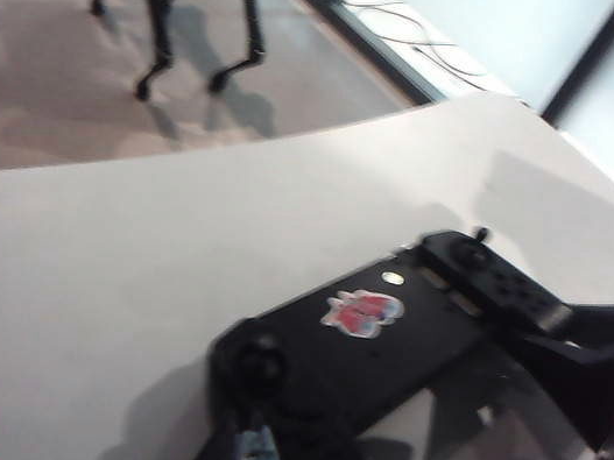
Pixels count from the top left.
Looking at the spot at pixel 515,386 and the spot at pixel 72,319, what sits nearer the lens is the spot at pixel 72,319.
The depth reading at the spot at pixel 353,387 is 286 millimeters.
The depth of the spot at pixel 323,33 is 2021 millimeters.
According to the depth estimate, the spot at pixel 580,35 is 1376 millimeters from the camera.
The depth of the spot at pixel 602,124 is 1398 millimeters.
